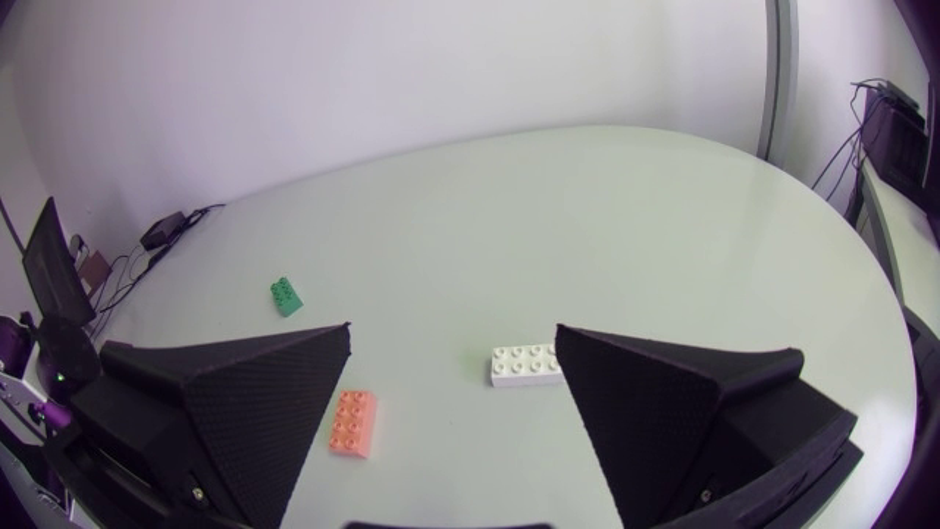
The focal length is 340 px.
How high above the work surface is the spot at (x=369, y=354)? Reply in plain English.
The spot at (x=369, y=354) is 0 millimetres above the work surface.
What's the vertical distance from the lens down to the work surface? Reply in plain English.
The camera is 274 millimetres above the work surface.
